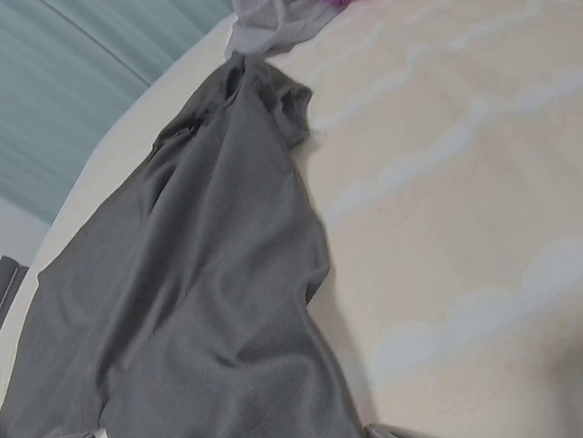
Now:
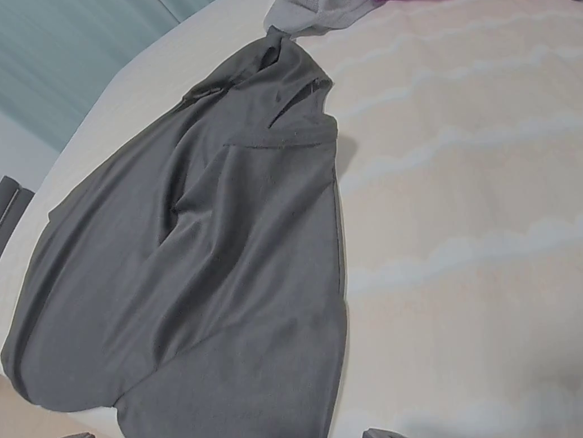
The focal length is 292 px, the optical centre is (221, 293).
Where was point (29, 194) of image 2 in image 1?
[25, 269]
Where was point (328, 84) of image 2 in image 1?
[306, 93]
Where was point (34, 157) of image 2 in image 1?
[28, 233]
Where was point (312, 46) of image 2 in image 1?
[280, 62]
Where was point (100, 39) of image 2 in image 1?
[78, 111]
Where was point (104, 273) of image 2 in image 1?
[79, 359]
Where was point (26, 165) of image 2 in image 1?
[21, 242]
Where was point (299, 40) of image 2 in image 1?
[265, 59]
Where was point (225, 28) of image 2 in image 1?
[191, 75]
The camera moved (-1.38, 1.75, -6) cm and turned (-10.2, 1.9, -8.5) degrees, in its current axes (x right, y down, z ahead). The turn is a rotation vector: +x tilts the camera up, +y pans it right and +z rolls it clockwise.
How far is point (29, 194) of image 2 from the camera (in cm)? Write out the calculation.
In image 1: (25, 269)
Lens distortion: too large to triangulate
Estimated depth ≈ 209.8 cm
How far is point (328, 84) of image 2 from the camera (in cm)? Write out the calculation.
In image 1: (306, 93)
Lens distortion: too large to triangulate
Estimated depth ≈ 22.7 cm
